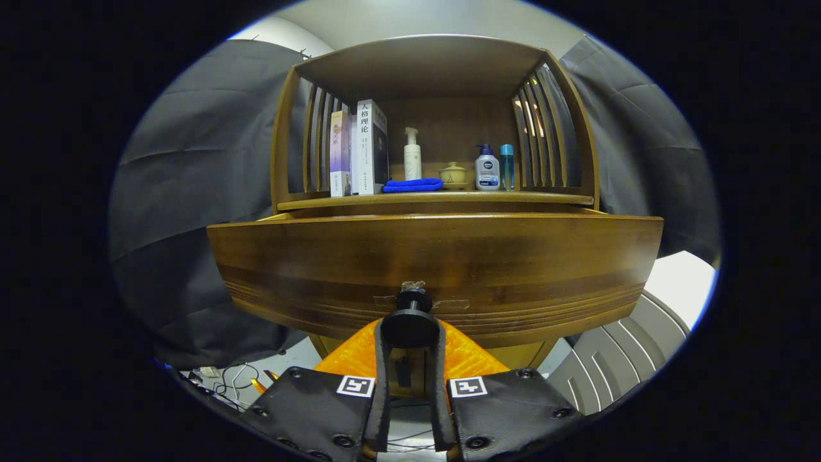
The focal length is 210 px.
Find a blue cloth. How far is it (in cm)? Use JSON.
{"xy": [428, 183], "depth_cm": 45.2}
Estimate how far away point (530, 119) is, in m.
0.398
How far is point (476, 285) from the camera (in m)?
0.150
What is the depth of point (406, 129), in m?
0.466
